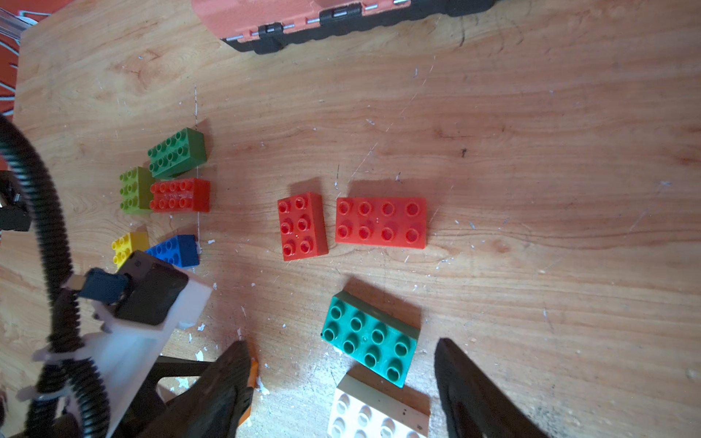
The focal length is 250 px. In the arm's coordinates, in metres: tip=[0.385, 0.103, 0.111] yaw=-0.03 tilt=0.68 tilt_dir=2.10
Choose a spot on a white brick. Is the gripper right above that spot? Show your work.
White brick: at (375, 413)
Going straight down, the gripper lands at: (395, 300)
Gap right in the image ≈ -0.011 m
Gap up in the image ≈ -0.066 m
Image right, in the arm's axes = (cos(yaw), sin(yaw)) = (cos(-0.03), sin(-0.03)) = (1.000, -0.030)
Image up, in the arm's axes = (-sin(yaw), cos(yaw)) = (0.030, 1.000)
Move = gap right × image right + gap up × image up = -0.011 × (1.000, -0.030) + (-0.066) × (0.030, 1.000) = (-0.013, -0.066) m
New position = tip + move = (0.385, 0.103) + (-0.013, -0.066) = (0.372, 0.037) m
Distance to move = √((-0.013)² + (-0.066)²) = 0.067 m
Lined up (within 0.02 m)? 0.067 ≥ 0.02, so no
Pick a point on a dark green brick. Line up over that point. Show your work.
Dark green brick: at (370, 339)
Going straight down, the gripper lands at: (395, 300)
Gap right in the image ≈ -0.014 m
Gap up in the image ≈ -0.021 m
Image right, in the arm's axes = (cos(yaw), sin(yaw)) = (cos(-0.03), sin(-0.03)) = (1.000, -0.030)
Image up, in the arm's axes = (-sin(yaw), cos(yaw)) = (0.030, 1.000)
Move = gap right × image right + gap up × image up = -0.014 × (1.000, -0.030) + (-0.021) × (0.030, 1.000) = (-0.015, -0.021) m
New position = tip + move = (0.385, 0.103) + (-0.015, -0.021) = (0.370, 0.082) m
Distance to move = √((-0.015)² + (-0.021)²) = 0.026 m
Lined up before moving (within 0.02 m)? 0.026 ≥ 0.02, so no
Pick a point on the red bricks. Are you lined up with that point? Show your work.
Red bricks: at (380, 223)
Going straight down, the gripper lands at: (395, 300)
Gap right in the image ≈ -0.007 m
Gap up in the image ≈ 0.053 m
Image right, in the arm's axes = (cos(yaw), sin(yaw)) = (cos(-0.03), sin(-0.03)) = (1.000, -0.030)
Image up, in the arm's axes = (-sin(yaw), cos(yaw)) = (0.030, 1.000)
Move = gap right × image right + gap up × image up = -0.007 × (1.000, -0.030) + 0.053 × (0.030, 1.000) = (-0.005, 0.053) m
New position = tip + move = (0.385, 0.103) + (-0.005, 0.053) = (0.380, 0.156) m
Distance to move = √((-0.005)² + 0.053²) = 0.053 m
Lined up (within 0.02 m)? 0.053 ≥ 0.02, so no
